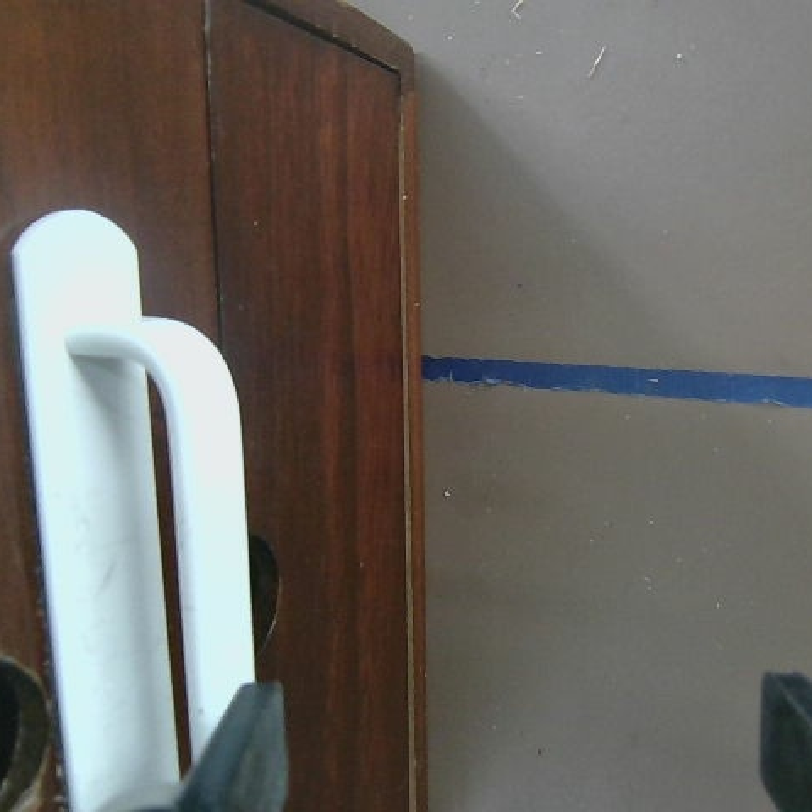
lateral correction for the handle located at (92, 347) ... Left.
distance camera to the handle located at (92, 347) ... 15.3 centimeters.
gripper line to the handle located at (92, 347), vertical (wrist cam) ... 7.0 centimeters up.
